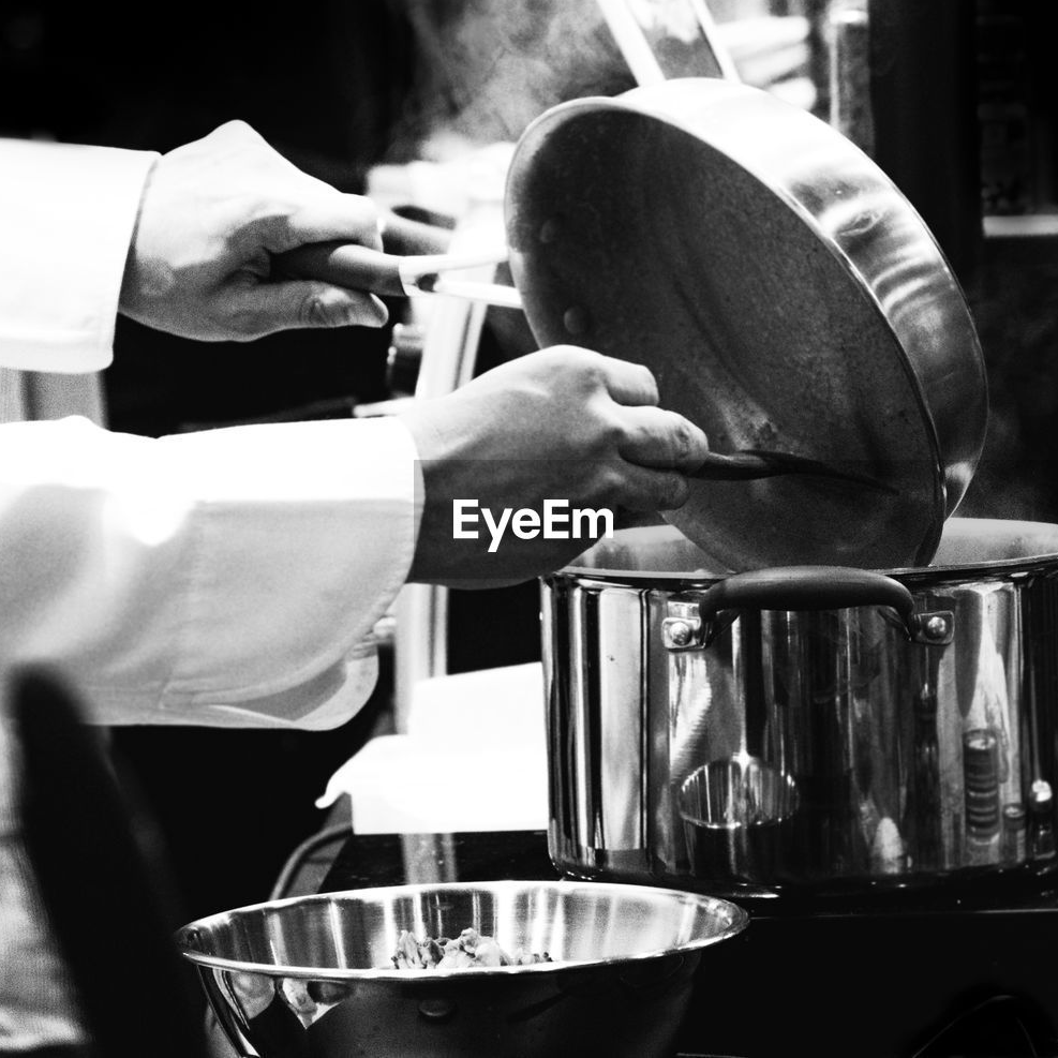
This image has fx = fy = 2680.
**Quick check: how far is the stainless steel frying pan located at (748,309) from the large stainless steel pot located at (819,713)? [feet]**
0.9 ft

**Straight-line distance, the black stovetop located at (854,951) to pixel (580,630)? [feet]**
0.6 ft

**Which has the lower depth value, the black stovetop or pixel (879,114)?**
The black stovetop

